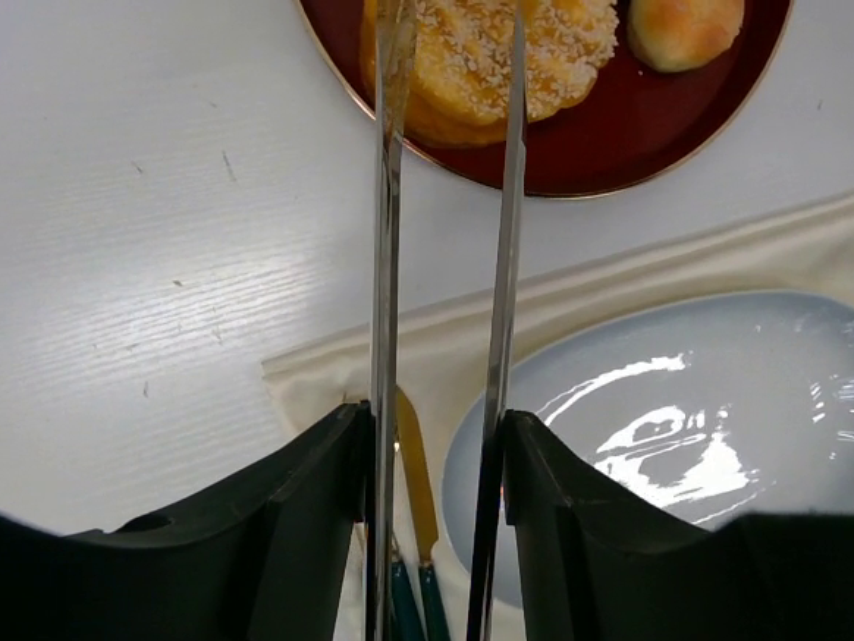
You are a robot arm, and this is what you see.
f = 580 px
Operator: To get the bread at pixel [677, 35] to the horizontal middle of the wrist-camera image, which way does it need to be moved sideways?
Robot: Left.
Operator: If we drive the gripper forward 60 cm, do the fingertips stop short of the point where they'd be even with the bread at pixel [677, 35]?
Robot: Nope.
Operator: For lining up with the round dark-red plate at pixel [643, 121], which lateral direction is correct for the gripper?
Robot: Right.
